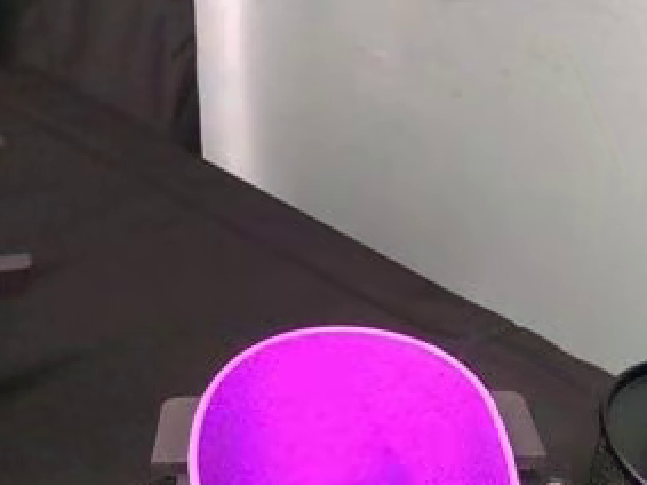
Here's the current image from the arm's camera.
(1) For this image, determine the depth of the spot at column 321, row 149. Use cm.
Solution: 104.0 centimetres
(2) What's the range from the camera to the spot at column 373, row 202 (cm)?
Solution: 101.0 centimetres
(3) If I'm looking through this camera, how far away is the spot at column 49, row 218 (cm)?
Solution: 60.7 centimetres
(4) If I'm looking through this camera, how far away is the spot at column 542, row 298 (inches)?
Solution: 35.2 inches
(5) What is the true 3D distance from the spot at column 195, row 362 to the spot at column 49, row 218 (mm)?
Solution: 187 millimetres
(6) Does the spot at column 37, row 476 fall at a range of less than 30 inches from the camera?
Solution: yes
